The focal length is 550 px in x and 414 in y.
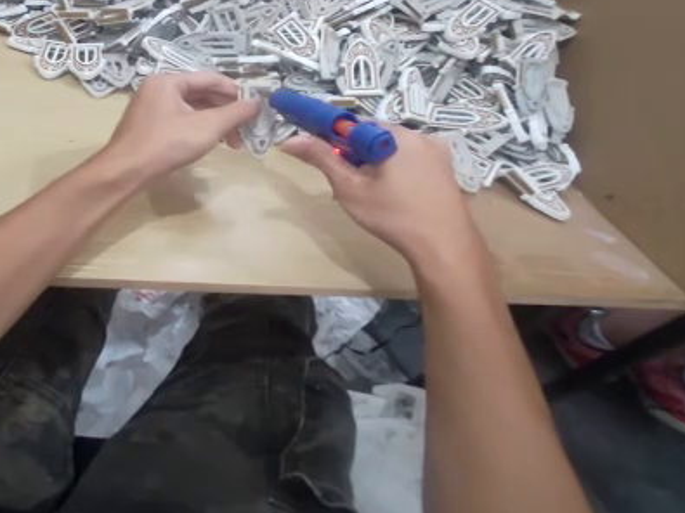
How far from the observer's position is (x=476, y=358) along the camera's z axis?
347 millimetres

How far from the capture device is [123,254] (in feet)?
1.166

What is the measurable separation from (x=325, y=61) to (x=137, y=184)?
28.8 centimetres

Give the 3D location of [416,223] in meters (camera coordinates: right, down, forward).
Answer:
(0.041, -0.026, 0.339)

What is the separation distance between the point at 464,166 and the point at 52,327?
1.349ft

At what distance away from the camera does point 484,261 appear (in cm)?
35.0

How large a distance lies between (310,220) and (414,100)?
0.215 meters

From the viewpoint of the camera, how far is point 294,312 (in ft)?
2.284

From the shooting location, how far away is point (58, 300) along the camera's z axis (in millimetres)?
461

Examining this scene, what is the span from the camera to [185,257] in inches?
14.78

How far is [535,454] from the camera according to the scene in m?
0.353

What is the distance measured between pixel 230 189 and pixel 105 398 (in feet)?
2.139

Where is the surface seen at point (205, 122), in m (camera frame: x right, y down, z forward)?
(-0.083, -0.109, 0.328)

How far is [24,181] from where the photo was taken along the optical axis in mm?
363

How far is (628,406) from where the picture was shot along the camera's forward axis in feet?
4.896

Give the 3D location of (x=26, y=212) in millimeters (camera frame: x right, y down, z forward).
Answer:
(-171, -26, 278)

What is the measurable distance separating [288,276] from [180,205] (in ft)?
0.349

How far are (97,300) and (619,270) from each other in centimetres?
44.7
